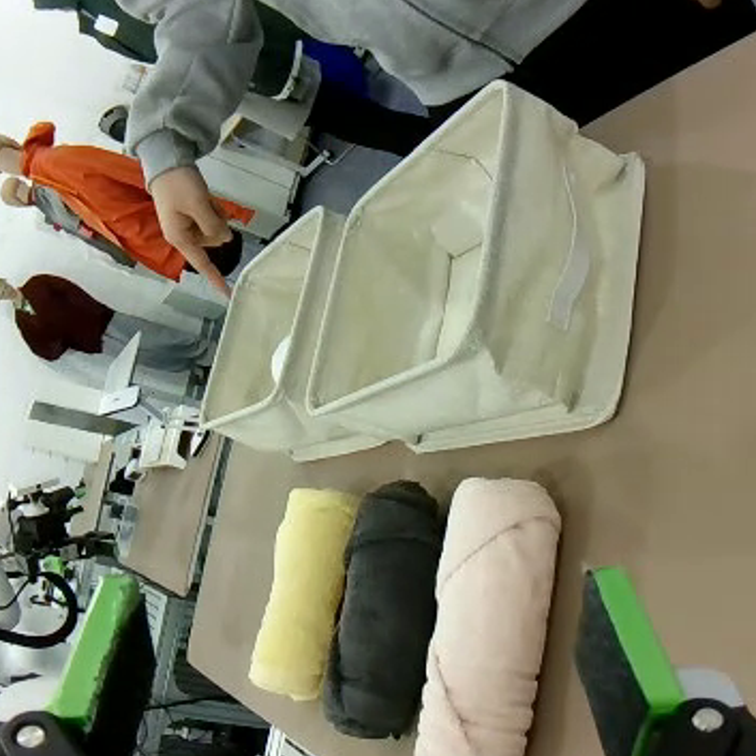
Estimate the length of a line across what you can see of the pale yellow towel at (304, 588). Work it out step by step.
Real size ≈ 20.7 cm
Edges: (283, 692), (324, 491)
Apparent size = √((324 - 283)² + (692 - 491)²) = 205 px
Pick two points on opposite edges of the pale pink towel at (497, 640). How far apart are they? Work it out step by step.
Real size ≈ 7.0 cm
Edges: (436, 633), (542, 646)
Apparent size = √((542 - 436)² + (646 - 633)²) = 107 px
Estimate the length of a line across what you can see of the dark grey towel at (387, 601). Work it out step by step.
Real size ≈ 20.9 cm
Edges: (365, 735), (407, 482)
Apparent size = √((407 - 365)² + (735 - 482)²) = 256 px
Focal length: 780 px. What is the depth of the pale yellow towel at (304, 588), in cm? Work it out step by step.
Distance from the camera = focal length × real size / apparent size = 780 × 20.7 / 205 = 78.8 cm
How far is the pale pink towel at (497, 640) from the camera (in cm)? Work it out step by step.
Distance from the camera = focal length × real size / apparent size = 780 × 7.0 / 107 = 51.0 cm
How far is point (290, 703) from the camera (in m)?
0.812
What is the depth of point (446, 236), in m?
0.746
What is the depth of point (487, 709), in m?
0.457
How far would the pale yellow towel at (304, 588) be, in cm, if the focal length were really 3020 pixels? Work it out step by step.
Distance from the camera = focal length × real size / apparent size = 3020 × 20.7 / 205 = 304.9 cm
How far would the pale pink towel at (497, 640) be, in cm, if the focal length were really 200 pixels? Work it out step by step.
Distance from the camera = focal length × real size / apparent size = 200 × 7.0 / 107 = 13.1 cm
